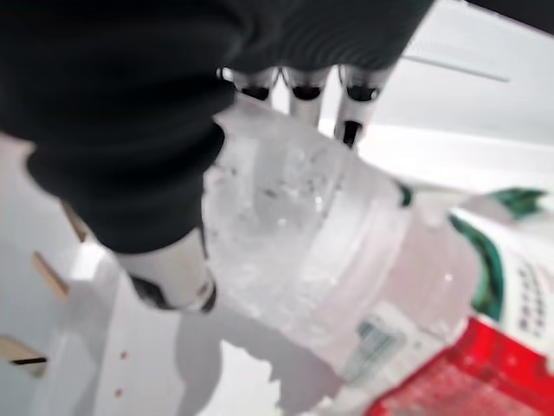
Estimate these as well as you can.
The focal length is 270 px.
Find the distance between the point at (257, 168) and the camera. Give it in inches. 3.9 inches
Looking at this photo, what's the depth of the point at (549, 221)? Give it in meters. 0.151 meters
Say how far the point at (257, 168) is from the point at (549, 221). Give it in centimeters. 17.0 centimeters
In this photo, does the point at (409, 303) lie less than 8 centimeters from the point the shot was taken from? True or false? false
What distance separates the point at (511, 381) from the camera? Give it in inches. 3.9 inches
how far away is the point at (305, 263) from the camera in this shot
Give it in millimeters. 102 millimeters
